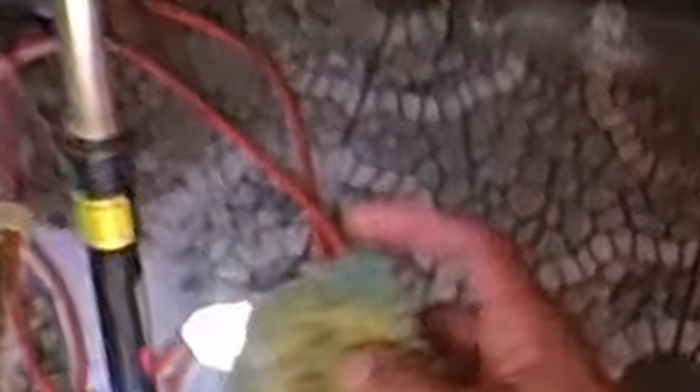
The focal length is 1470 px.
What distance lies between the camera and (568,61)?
1.654 metres

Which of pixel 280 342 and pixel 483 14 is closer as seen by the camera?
pixel 280 342

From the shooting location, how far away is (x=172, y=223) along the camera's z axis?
1.644 m

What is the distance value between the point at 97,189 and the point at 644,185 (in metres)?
0.819

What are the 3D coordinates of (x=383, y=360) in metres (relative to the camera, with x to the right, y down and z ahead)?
(0.012, 0.059, 0.526)

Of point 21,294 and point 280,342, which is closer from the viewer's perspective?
point 280,342

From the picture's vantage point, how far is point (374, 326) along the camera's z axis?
1.775 feet

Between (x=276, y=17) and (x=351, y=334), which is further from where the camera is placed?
(x=276, y=17)

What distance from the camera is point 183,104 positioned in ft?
5.563

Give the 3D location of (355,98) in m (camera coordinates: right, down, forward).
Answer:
(0.007, -0.111, 1.692)

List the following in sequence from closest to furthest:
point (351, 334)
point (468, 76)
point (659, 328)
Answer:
1. point (351, 334)
2. point (659, 328)
3. point (468, 76)

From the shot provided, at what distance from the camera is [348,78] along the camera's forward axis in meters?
1.707

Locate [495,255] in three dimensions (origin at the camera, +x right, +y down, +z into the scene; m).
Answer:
(0.052, 0.021, 0.529)

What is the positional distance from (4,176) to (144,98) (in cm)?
17.8

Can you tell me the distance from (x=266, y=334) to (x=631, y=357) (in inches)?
41.09

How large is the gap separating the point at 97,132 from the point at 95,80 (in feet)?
0.126

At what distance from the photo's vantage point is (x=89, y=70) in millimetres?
870

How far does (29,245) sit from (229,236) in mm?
209

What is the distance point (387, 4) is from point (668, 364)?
1.742 ft

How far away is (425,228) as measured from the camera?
540mm

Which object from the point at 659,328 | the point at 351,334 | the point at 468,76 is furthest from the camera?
the point at 468,76

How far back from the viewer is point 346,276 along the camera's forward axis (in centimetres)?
54.5

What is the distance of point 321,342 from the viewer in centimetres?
54.6
